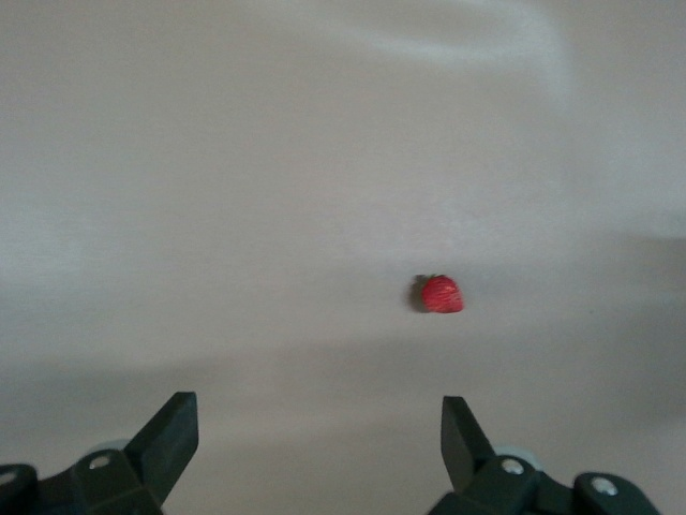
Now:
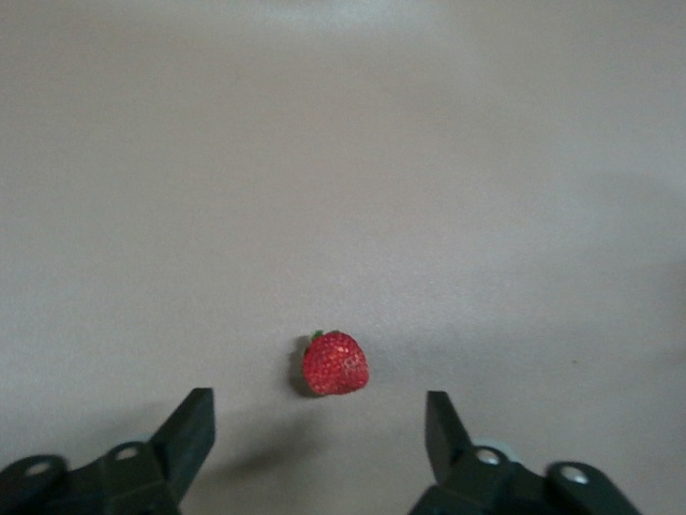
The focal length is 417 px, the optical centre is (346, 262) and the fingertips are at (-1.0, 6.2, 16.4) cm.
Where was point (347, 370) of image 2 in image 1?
[451, 301]
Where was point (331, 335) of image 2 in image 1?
[442, 278]
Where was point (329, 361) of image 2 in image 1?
[440, 294]
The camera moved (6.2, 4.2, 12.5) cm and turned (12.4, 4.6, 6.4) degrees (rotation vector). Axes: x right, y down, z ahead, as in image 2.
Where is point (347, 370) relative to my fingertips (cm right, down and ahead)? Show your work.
Same point in image 1: (451, 301)
Lens distortion: small
Corrected for the turn = (451, 301) rotated by (-12.4, -4.6, -6.4) degrees = (428, 383)
Shift in x = 428 - 347 = 81 px
Pixels from centre = 428 - 346 = 82 px
Depth = (focal length * move right - pixels from centre * move ahead) / shift = (417 * 6.2 - 82 * 12.5) / 81 = (2585.4 - 1025) / 81 = 1560.4 / 81 = 19.3 cm
Right of the camera = (x - centre x) * depth / focal length = (347 - 346) * 19.3 / 417 = 0.0 cm
Down from the camera = (y - centre y) * depth / focal length = (370 - 262) * 19.3 / 417 = 5.0 cm
From the fingertips = (right, down, depth) - fingertips = (0.0, 5.0, 19.3) - (-1.0, 6.2, 16.4) = (1.0, -1.2, 2.9) cm
Between the fingers? no
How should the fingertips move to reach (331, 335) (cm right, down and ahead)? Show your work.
Same point in image 1: (442, 278)
Lens distortion: small
Corrected for the turn = (442, 278) rotated by (-12.4, -4.6, -6.4) degrees = (416, 360)
Shift in x = 416 - 331 = 85 px
Pixels from centre = 416 - 346 = 70 px
Depth = (focal length * move right - pixels from centre * move ahead) / shift = (417 * 6.2 - 70 * 12.5) / 85 = (2585.4 - 875) / 85 = 1710.4 / 85 = 20.1 cm
Right of the camera = (x - centre x) * depth / focal length = (331 - 346) * 20.1 / 417 = -0.7 cm
Down from the camera = (y - centre y) * depth / focal length = (335 - 262) * 20.1 / 417 = 3.5 cm
From the fingertips = (right, down, depth) - fingertips = (-0.7, 3.5, 20.1) - (-1.0, 6.2, 16.4) = (0.3, -2.7, 3.7) cm
Between the fingers? no
